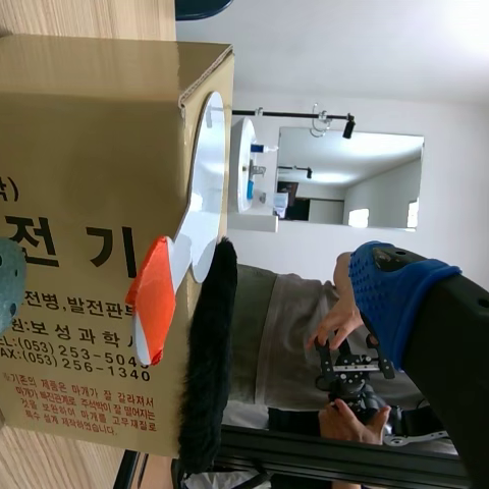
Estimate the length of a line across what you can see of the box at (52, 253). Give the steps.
True size ≈ 18.8 cm
Edges: (43, 430), (64, 38)
Size in pixels = √((64 - 43)² + (430 - 38)²) = 393 px
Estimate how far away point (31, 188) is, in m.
0.12
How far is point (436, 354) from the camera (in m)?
0.08
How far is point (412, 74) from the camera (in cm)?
202.2
